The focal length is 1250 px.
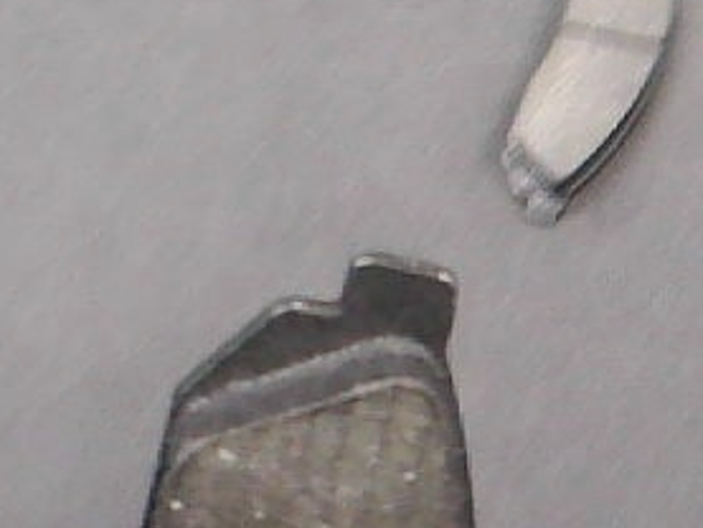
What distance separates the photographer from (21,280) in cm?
41.2

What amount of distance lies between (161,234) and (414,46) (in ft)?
0.35

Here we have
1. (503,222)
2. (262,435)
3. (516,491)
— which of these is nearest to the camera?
(262,435)

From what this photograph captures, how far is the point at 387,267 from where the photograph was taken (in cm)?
12.5

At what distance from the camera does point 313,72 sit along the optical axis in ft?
1.42

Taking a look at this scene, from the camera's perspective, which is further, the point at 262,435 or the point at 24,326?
the point at 24,326

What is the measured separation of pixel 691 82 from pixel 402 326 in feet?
1.04

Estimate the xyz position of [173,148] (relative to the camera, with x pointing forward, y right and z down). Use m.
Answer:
(0.426, -0.060, -0.039)

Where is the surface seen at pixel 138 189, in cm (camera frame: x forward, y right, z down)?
(42.1, -7.1, -2.5)

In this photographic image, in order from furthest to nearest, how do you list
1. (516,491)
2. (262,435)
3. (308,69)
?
(308,69) → (516,491) → (262,435)

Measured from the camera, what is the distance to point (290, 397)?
0.12 meters

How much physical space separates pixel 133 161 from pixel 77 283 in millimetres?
47

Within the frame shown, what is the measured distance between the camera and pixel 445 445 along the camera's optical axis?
117 mm

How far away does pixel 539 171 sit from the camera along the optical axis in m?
0.40

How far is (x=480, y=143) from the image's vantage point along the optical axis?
413 millimetres

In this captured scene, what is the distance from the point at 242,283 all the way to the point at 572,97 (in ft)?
0.39

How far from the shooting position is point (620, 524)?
356 mm

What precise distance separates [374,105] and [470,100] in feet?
0.10

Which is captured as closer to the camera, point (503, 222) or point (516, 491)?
point (516, 491)

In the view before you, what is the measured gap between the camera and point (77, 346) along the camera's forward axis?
399 millimetres

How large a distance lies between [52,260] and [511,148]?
15.5 cm

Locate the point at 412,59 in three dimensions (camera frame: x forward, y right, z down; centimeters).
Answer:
(43.0, 2.1, -6.9)

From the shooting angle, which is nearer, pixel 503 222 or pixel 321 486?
pixel 321 486
